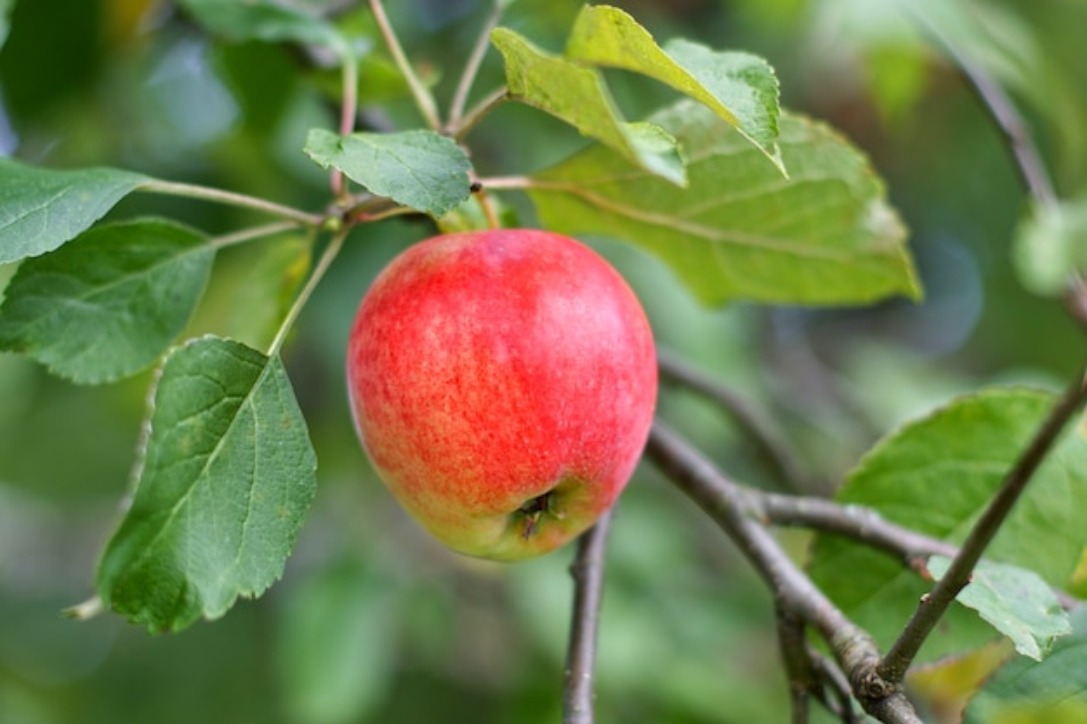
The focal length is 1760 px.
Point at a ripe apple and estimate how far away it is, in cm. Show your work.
Position in the image: (500, 386)
Edges: (476, 233), (528, 556)
Size in pixels = √((528 − 476)² + (556 − 233)²) = 327 px
Physical size ≈ 6.6 cm
Depth = focal length × physical size / size in pixels = 1760 × 6.6 / 327 = 35.5 cm
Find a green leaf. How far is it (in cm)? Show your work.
Position in the image: (744, 212)
Edges: (535, 177), (903, 243)
Size in pixels = √((903 − 535)² + (243 − 177)²) = 374 px
Physical size ≈ 9.1 cm
Depth = focal length × physical size / size in pixels = 1760 × 9.1 / 374 = 42.8 cm
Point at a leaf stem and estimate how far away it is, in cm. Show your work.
Position in the image: (231, 200)
Edges: (143, 184), (323, 219)
Size in pixels = √((323 − 143)² + (219 − 184)²) = 183 px
Physical size ≈ 4.0 cm
Depth = focal length × physical size / size in pixels = 1760 × 4.0 / 183 = 38.5 cm
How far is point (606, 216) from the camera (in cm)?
42.2
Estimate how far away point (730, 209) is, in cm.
42.8
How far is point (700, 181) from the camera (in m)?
0.418
